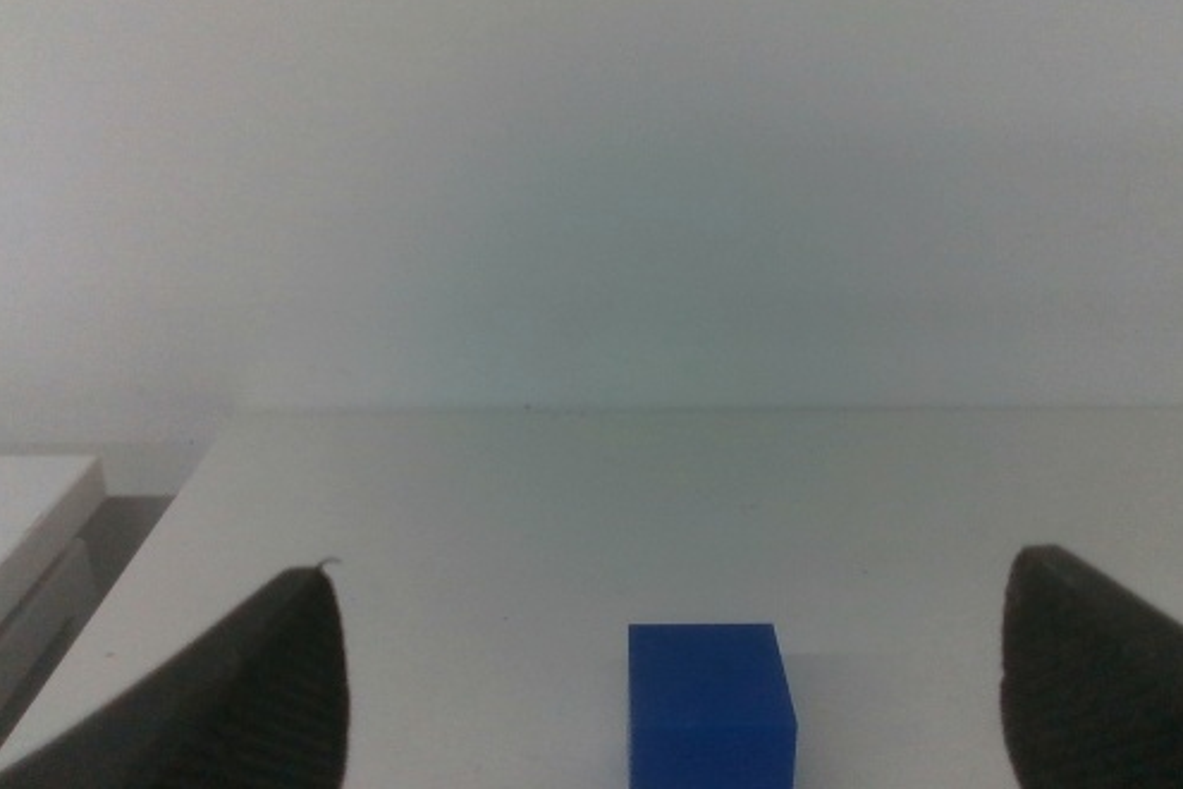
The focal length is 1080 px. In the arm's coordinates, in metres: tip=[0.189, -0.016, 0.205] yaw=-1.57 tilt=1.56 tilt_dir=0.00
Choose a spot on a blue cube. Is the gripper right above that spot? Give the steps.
Blue cube: pixel (710, 701)
Spot straight below the gripper: below the image
Error right in the image ~ 0.023 m
Error up in the image ~ 0.169 m
Image right, in the arm's axes = (cos(yaw), sin(yaw)) = (cos(-1.57), sin(-1.57)) = (0.001, -1.000)
Image up, in the arm's axes = (-sin(yaw), cos(yaw)) = (1.000, 0.001)
Move = error right * image right + error up * image up = 0.023 * (0.001, -1.000) + 0.169 * (1.000, 0.001) = (0.169, -0.023) m
New position = tip + move = (0.189, -0.016) + (0.169, -0.023) = (0.358, -0.039) m
Distance to move = sqrt(0.169**2 + (-0.023)**2) = 0.171 m
Lined up (within 0.02 m)? 0.171 >= 0.02, so no
